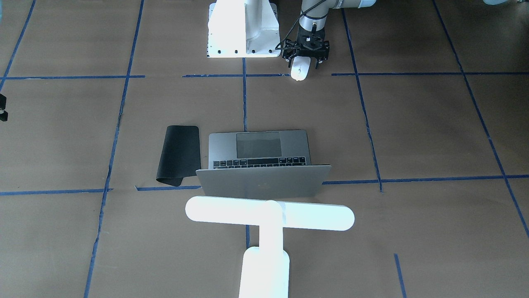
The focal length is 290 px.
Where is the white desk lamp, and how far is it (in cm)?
(265, 270), 42.2 cm
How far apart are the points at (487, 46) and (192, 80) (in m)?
1.135
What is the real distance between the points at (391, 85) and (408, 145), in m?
0.237
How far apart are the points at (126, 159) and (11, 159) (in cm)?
32.7
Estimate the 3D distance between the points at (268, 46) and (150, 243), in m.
0.754
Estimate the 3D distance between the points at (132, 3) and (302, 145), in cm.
88.0
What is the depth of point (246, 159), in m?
0.853
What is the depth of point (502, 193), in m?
0.859
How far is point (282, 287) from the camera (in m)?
0.415
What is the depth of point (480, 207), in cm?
84.2
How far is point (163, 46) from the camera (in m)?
1.029
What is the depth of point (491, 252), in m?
0.786
